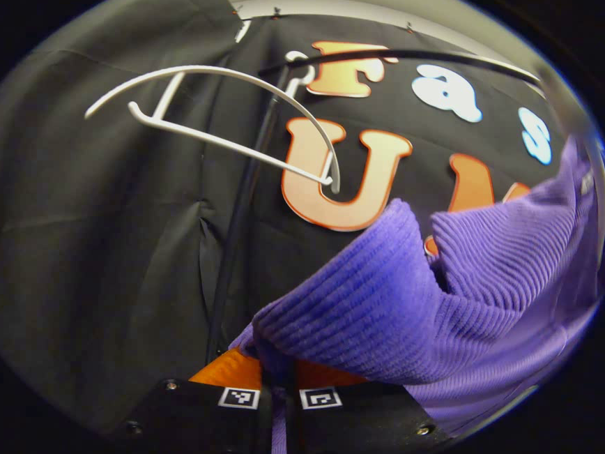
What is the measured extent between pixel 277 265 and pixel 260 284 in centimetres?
10.8

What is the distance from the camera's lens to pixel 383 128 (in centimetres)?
51.1

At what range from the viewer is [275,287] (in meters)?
0.678

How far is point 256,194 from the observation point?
64.2 centimetres

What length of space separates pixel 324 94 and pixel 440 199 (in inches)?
17.95

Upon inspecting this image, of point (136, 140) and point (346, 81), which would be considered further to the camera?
point (346, 81)

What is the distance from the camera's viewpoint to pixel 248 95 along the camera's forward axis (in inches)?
23.33

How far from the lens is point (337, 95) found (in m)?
0.527

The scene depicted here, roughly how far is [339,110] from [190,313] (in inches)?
33.91

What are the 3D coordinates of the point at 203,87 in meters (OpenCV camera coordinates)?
(-0.303, -0.512, 0.531)

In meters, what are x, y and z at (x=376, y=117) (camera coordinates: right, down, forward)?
(0.205, -0.331, 0.511)

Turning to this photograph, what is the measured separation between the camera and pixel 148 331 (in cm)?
47.5

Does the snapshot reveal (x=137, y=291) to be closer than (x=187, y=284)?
Yes

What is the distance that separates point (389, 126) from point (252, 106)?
42.0 cm

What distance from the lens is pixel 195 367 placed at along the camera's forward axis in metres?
0.658

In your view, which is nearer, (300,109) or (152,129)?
(300,109)

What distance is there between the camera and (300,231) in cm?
61.9
